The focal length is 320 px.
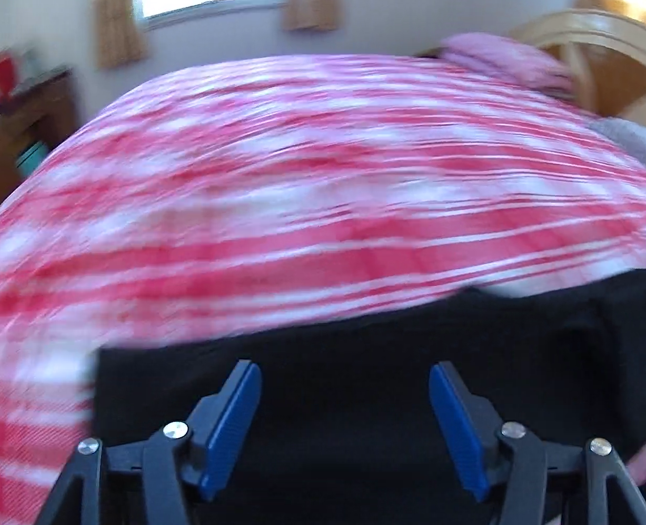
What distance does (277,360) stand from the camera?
0.176 m

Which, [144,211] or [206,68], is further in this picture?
[206,68]

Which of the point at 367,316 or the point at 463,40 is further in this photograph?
the point at 463,40

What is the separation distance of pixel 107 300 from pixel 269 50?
219.6cm

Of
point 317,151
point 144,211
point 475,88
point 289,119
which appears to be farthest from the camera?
point 475,88

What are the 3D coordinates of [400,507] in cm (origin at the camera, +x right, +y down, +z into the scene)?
(3.6, 11.7, 11.9)

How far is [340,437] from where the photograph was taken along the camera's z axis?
147mm

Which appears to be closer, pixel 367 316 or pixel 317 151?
pixel 367 316

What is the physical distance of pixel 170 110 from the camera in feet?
1.933

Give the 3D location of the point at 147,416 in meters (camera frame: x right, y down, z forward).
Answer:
(-0.093, 0.078, 0.136)

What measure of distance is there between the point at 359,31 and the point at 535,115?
1.682m

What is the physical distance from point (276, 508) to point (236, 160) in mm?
365

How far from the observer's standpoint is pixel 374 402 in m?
0.160

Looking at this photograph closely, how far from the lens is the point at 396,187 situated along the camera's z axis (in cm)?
33.4

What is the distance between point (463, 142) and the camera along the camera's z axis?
1.461ft

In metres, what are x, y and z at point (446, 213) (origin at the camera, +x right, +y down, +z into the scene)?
(0.123, -0.051, 0.303)

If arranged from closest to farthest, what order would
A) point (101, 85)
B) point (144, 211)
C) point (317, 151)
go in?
point (144, 211), point (317, 151), point (101, 85)

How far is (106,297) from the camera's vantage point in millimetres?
208

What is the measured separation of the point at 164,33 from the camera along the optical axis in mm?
1580

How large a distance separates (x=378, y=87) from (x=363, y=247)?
0.614 m

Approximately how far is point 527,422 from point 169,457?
7.45 inches

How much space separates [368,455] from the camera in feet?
0.458

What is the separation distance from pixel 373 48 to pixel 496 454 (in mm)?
2434
